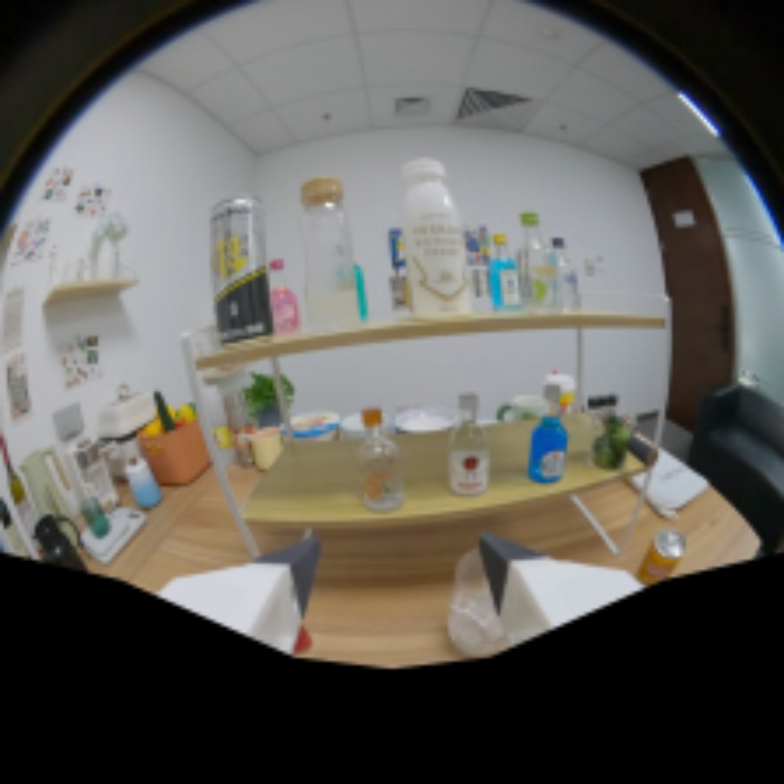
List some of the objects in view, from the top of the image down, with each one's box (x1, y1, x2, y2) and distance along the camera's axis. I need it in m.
- white bottle: [402, 158, 472, 318]; 0.214 m
- glass bottle with cap: [301, 178, 368, 332]; 0.234 m
- black and silver can: [210, 196, 273, 343]; 0.212 m
- clear glass bottle: [522, 214, 556, 312]; 0.225 m
- clear glass bottle: [490, 234, 522, 312]; 0.321 m
- pink bottle: [270, 259, 301, 336]; 0.342 m
- blue bottle: [528, 385, 567, 483]; 0.267 m
- white bottle: [203, 385, 238, 466]; 0.700 m
- clear glass bottle: [448, 392, 490, 497]; 0.268 m
- clear glass bottle: [588, 396, 637, 469]; 0.265 m
- clear glass bottle: [357, 410, 406, 511]; 0.263 m
- orange basket: [136, 420, 210, 486]; 0.610 m
- clear plastic cup: [448, 550, 508, 658]; 0.202 m

